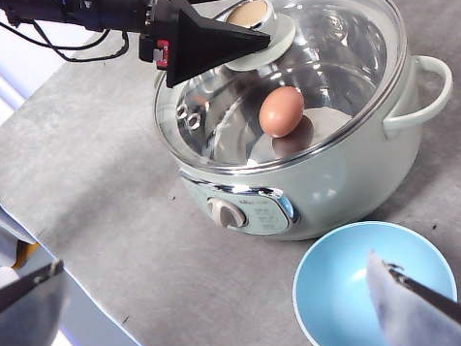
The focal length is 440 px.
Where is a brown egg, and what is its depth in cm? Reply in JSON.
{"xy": [282, 110], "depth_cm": 43.8}
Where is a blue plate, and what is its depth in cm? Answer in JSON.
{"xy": [335, 314], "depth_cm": 37.6}
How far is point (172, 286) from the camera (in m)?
0.473
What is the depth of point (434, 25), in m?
0.527
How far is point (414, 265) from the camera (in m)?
0.356
